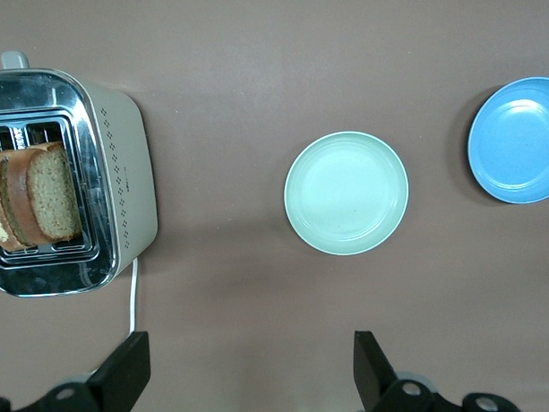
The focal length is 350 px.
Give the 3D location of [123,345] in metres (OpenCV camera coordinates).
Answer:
(-0.060, 0.055, 0.136)

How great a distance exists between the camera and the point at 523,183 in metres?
0.57

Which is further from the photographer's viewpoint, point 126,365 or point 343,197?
point 343,197

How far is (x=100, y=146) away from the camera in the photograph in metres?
0.38

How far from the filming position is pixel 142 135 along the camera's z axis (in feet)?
1.69

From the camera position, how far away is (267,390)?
0.63 meters

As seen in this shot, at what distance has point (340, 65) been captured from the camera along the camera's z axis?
0.54m

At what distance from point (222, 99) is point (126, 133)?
158mm

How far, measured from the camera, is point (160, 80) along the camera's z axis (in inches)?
20.83

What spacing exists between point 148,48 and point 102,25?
0.07m

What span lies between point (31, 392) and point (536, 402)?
93.6 cm

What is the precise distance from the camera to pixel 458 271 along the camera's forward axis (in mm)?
606

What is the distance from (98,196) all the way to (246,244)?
26.0 centimetres

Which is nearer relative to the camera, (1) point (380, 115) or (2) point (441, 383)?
(1) point (380, 115)

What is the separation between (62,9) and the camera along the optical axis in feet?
1.66

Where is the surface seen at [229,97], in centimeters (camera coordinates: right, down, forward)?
(-6.9, -16.9, 53.8)

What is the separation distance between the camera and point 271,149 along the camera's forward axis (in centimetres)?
55.5

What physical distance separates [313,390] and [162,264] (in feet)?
1.19

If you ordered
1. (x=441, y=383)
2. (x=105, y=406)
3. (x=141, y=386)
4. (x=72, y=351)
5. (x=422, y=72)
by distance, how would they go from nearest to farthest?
(x=105, y=406), (x=141, y=386), (x=422, y=72), (x=72, y=351), (x=441, y=383)

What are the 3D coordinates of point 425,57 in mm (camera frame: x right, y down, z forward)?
(236, -232, 538)

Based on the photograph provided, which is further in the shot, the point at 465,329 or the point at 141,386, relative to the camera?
the point at 465,329

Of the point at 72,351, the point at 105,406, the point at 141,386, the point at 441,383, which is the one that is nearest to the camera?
the point at 105,406

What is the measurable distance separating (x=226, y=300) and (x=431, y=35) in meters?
0.54
